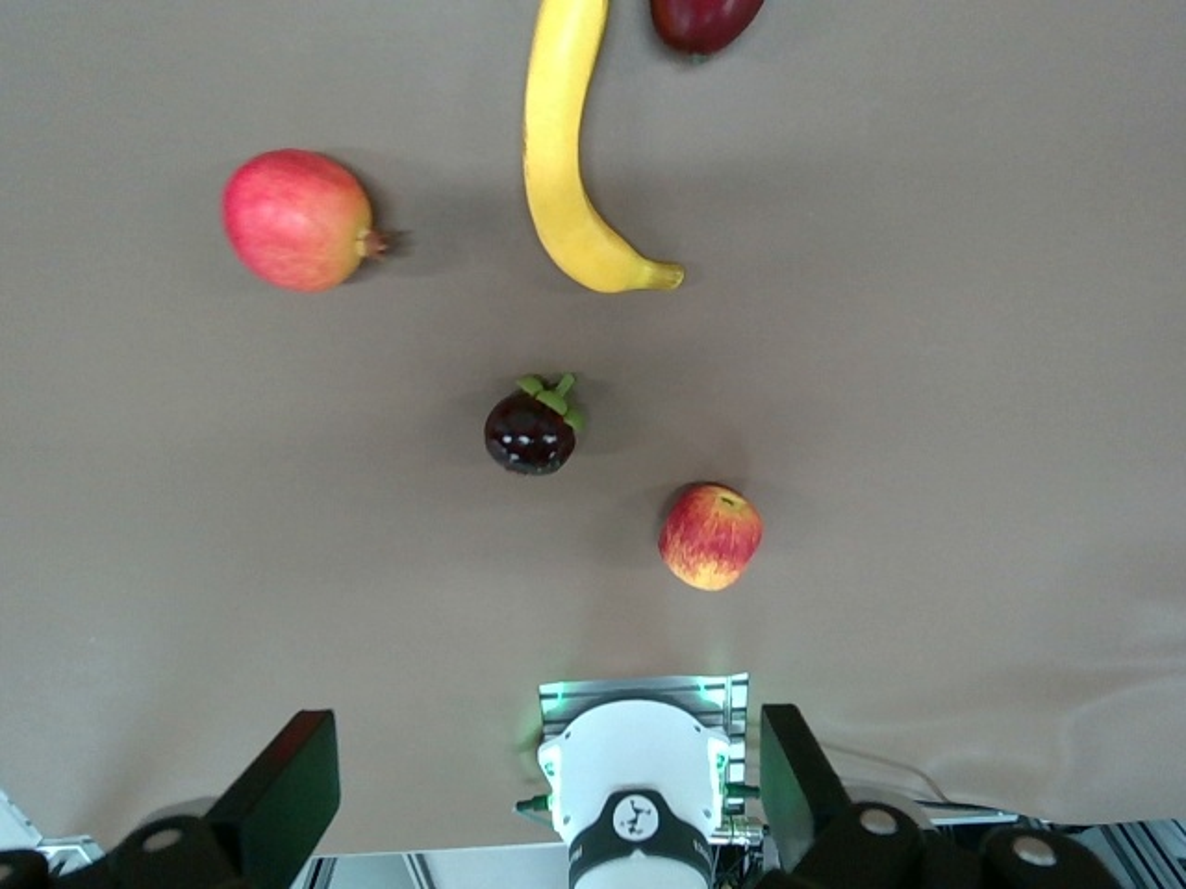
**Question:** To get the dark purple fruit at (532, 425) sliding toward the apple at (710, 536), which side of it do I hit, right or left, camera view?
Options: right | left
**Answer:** left

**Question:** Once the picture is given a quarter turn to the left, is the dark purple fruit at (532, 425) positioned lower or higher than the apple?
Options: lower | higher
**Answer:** lower

